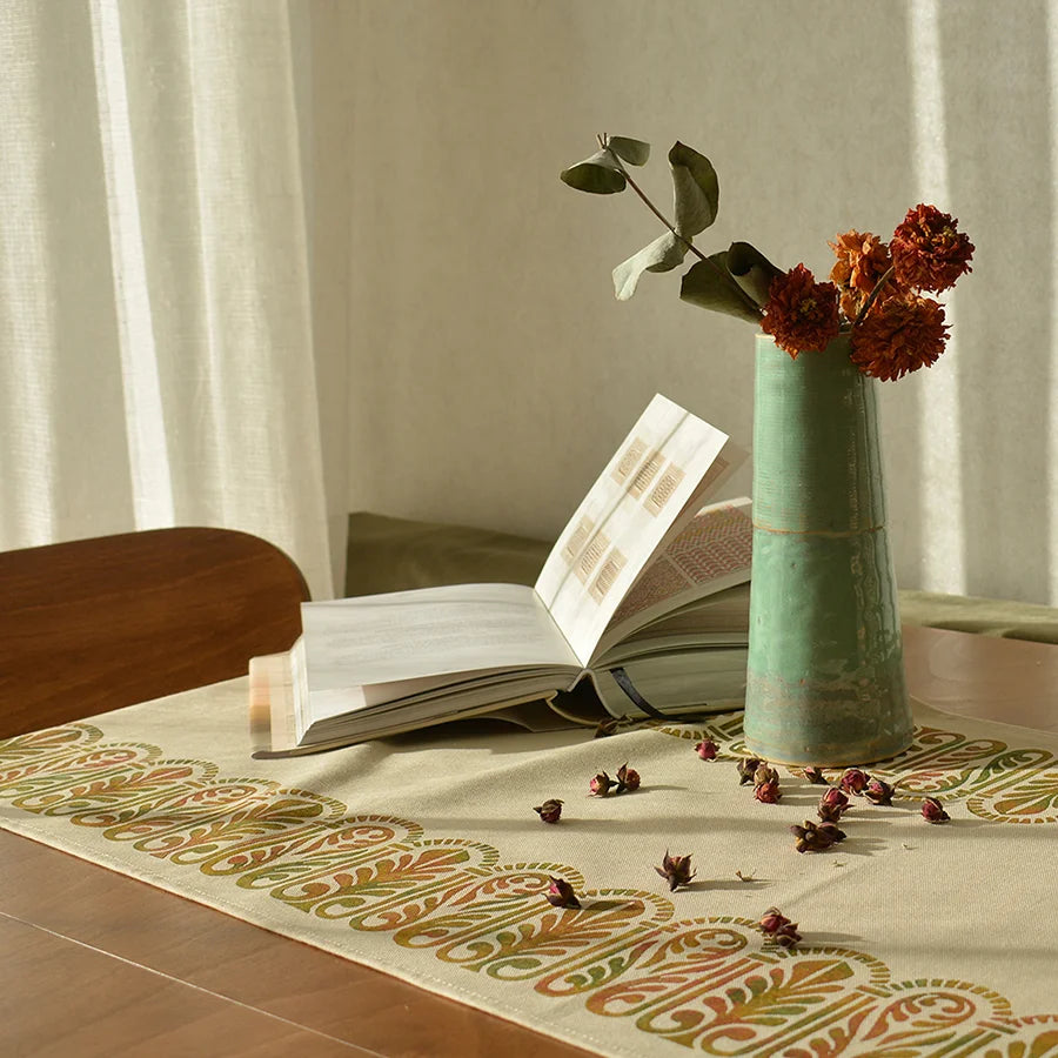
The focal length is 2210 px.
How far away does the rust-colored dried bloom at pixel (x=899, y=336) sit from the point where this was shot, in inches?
40.8 inches
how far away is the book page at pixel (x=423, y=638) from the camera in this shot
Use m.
1.206 metres
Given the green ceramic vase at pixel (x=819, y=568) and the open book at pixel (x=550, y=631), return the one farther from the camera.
the open book
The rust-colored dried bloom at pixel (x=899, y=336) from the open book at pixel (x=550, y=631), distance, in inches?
11.5 inches
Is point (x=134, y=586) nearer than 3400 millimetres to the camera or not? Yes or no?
yes
